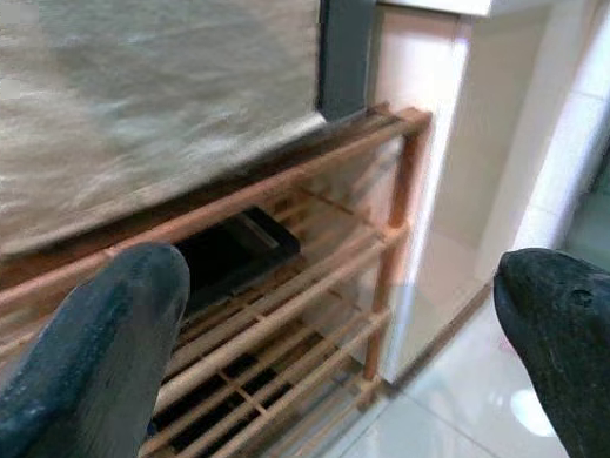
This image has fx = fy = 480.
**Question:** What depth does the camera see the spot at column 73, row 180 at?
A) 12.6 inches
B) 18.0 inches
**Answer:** A) 12.6 inches

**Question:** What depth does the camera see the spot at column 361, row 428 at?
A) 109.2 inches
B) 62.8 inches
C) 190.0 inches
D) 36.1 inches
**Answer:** D) 36.1 inches

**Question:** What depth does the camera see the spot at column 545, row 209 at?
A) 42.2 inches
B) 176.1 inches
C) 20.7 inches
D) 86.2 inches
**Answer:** A) 42.2 inches

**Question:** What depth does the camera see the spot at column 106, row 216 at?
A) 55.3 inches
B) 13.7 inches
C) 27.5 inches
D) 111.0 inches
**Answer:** B) 13.7 inches

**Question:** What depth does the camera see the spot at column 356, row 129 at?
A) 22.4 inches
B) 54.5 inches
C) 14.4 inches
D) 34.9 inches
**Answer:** A) 22.4 inches

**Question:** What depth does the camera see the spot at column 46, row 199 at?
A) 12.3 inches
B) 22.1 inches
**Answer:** A) 12.3 inches

